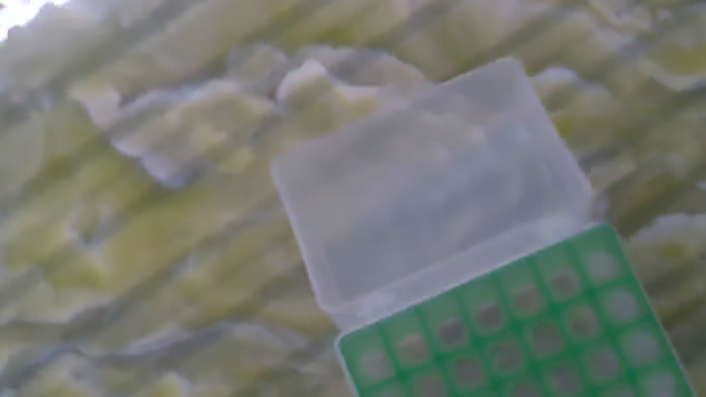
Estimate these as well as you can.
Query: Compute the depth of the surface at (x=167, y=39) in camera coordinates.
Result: The surface at (x=167, y=39) sits about 49 centimeters away.
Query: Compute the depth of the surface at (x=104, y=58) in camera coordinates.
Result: The surface at (x=104, y=58) sits about 49 centimeters away.
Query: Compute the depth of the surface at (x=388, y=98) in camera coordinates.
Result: The surface at (x=388, y=98) sits about 48 centimeters away.
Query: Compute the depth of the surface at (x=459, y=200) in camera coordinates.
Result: The surface at (x=459, y=200) sits about 47 centimeters away.
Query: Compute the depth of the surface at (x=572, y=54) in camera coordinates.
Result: The surface at (x=572, y=54) sits about 48 centimeters away.
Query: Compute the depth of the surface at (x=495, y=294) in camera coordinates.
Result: The surface at (x=495, y=294) sits about 35 centimeters away.
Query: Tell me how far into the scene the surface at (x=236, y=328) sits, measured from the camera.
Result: About 48 centimeters.
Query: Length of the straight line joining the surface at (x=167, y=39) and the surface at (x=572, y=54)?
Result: Looks like 22 centimeters.
